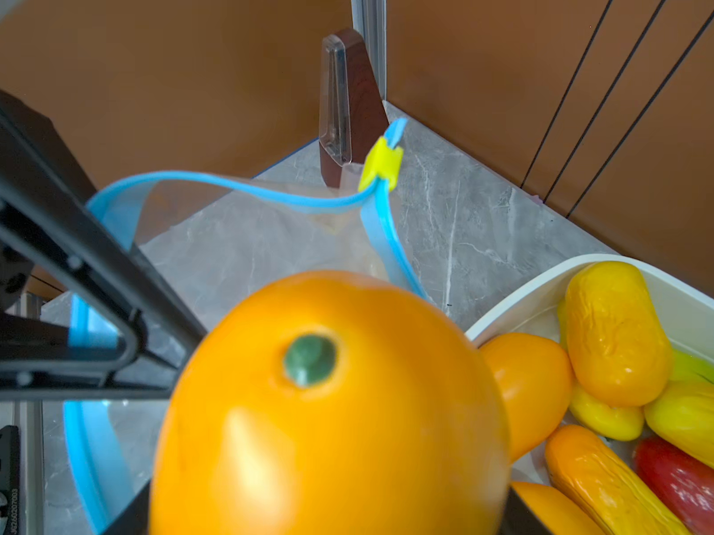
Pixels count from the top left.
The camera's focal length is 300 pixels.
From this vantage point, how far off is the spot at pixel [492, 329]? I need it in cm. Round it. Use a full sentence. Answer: The spot at pixel [492, 329] lies at roughly 30 centimetres from the camera.
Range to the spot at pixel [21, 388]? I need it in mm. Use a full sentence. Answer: Along the camera's viewing axis, the spot at pixel [21, 388] is 55 millimetres out.
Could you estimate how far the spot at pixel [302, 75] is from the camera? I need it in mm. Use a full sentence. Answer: The spot at pixel [302, 75] sits 524 millimetres from the camera.
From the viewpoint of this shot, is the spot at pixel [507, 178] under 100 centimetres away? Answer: Yes.
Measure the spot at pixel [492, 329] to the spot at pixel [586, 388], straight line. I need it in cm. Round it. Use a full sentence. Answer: A straight line from the spot at pixel [492, 329] to the spot at pixel [586, 388] would be 8 centimetres long.
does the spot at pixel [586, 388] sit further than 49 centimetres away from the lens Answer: No.
